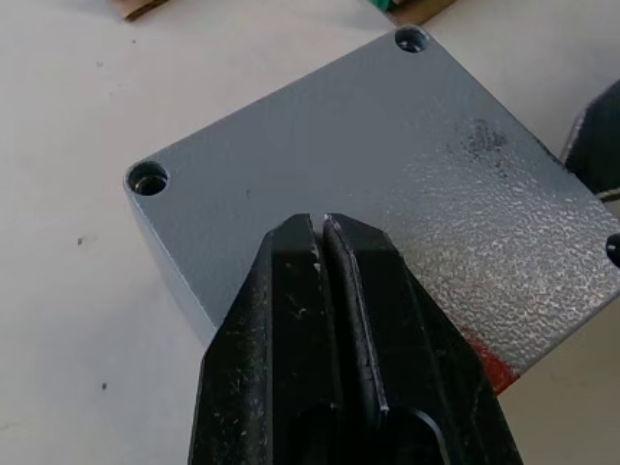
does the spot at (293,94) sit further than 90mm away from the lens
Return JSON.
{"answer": true}

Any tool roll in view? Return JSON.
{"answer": false}

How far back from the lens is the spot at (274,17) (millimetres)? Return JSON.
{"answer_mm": 201}

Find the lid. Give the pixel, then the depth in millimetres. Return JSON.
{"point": [407, 182], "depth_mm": 118}

